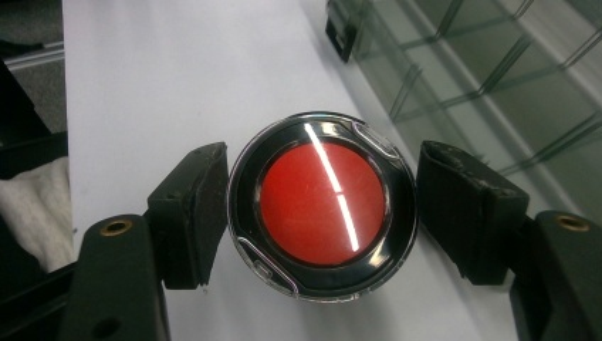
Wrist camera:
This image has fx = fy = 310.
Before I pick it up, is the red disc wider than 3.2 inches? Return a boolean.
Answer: False
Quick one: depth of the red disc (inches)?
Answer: 3.6 inches
